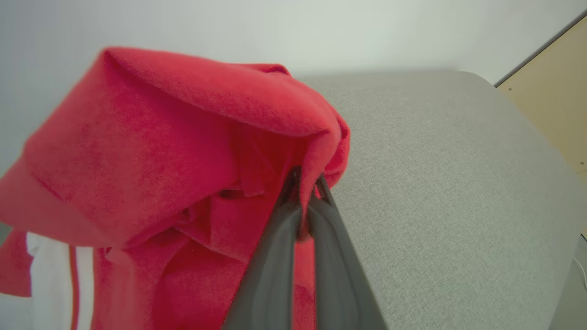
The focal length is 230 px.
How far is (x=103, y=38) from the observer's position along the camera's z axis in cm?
24.8

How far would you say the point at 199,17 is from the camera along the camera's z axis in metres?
0.28

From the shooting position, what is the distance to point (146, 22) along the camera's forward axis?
25.6cm

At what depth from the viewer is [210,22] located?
28.6cm

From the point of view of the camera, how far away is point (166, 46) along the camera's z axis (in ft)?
0.93

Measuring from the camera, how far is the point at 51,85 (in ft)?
0.84
